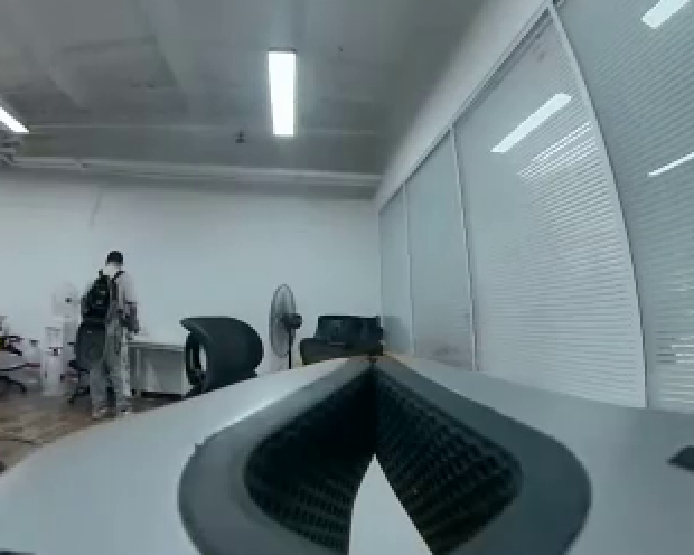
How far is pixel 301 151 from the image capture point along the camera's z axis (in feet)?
13.708

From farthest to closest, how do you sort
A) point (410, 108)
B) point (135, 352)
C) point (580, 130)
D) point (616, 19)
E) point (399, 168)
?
point (135, 352)
point (399, 168)
point (410, 108)
point (580, 130)
point (616, 19)

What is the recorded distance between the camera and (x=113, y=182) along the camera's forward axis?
3854mm

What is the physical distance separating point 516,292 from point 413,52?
8.137 ft

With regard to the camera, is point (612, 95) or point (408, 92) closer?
point (612, 95)

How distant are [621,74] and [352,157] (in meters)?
3.726

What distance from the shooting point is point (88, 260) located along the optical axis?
12.270ft

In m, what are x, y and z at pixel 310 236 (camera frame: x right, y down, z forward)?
(-0.464, -0.504, 4.190)

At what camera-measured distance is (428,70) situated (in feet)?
7.648

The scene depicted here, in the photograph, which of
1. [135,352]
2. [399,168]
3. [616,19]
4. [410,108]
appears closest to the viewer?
[616,19]

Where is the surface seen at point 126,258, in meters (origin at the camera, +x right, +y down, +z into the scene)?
(-2.693, -0.125, 3.831)

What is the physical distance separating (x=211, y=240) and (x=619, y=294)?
4.015 meters

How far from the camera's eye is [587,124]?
0.949 meters

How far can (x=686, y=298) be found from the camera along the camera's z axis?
0.685 metres

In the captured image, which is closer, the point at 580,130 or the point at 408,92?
the point at 580,130

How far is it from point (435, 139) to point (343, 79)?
61.85 inches

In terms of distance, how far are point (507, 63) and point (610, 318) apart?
4.248ft

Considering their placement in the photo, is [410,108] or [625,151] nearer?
[625,151]

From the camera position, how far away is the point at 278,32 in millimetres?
2570

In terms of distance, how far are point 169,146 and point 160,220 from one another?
985 millimetres

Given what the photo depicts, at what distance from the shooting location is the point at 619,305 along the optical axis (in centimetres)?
92.4

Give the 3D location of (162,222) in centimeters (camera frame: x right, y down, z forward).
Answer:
(-229.6, -59.4, 392.9)

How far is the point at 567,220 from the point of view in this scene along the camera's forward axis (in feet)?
3.723
